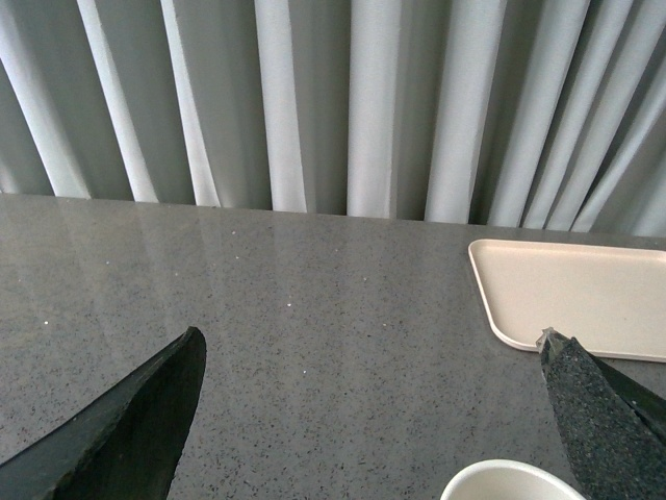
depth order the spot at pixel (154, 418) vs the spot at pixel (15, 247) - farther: spot at pixel (15, 247)
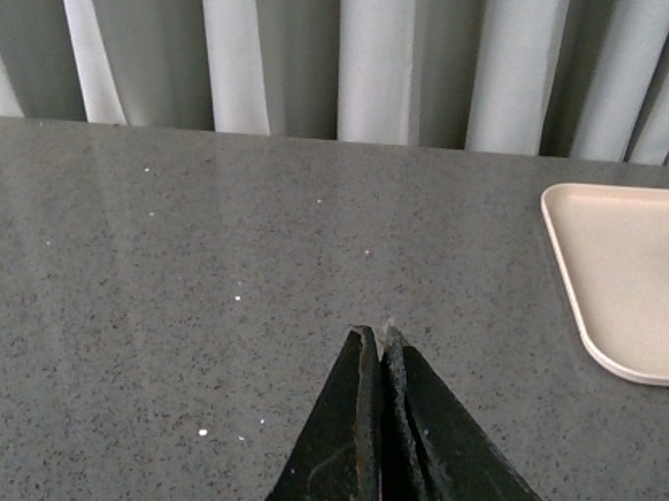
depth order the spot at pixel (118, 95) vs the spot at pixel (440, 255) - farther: spot at pixel (118, 95)
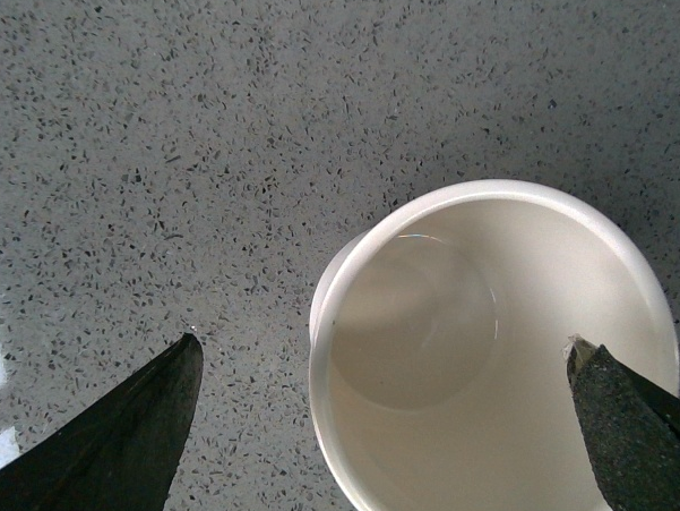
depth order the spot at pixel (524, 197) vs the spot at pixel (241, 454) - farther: spot at pixel (241, 454)
